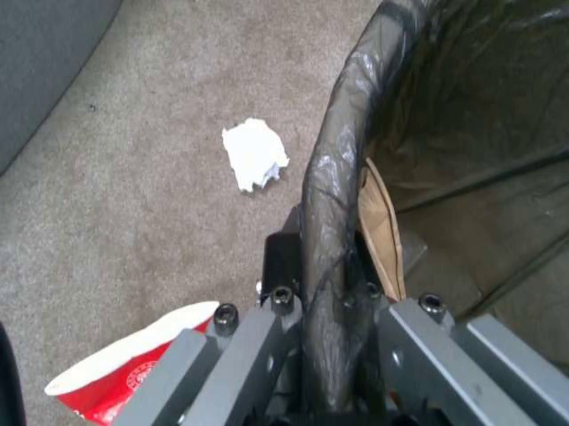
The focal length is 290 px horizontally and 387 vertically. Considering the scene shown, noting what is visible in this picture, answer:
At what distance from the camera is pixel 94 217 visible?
430mm

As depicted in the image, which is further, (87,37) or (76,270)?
(87,37)

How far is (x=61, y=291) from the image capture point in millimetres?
387

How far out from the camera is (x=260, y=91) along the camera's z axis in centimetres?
56.2

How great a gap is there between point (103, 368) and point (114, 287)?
5.19 inches

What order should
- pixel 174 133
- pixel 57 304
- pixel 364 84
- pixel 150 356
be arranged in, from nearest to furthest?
1. pixel 364 84
2. pixel 150 356
3. pixel 57 304
4. pixel 174 133

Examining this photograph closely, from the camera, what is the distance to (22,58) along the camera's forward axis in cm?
40.5

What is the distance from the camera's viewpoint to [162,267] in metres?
0.42

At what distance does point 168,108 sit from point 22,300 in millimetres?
301

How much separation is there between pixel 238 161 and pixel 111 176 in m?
0.20

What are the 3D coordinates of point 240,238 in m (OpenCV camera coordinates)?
(-0.066, 0.026, 0.447)

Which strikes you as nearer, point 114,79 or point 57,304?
point 57,304

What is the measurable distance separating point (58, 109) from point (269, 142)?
0.36m

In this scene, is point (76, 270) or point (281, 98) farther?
point (281, 98)

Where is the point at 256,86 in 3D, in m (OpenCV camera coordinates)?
(-0.054, -0.190, 0.566)

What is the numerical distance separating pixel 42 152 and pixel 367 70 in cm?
52.9

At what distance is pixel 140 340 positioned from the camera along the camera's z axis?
0.30m

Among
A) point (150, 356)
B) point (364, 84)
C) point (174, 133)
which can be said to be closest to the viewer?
point (364, 84)

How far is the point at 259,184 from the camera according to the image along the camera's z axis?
46.1 centimetres

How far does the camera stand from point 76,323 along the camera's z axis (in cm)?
37.7

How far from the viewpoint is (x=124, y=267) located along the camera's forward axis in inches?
16.17

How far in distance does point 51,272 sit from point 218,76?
0.36 m

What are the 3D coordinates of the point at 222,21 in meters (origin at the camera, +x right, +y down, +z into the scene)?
(-0.133, -0.317, 0.625)
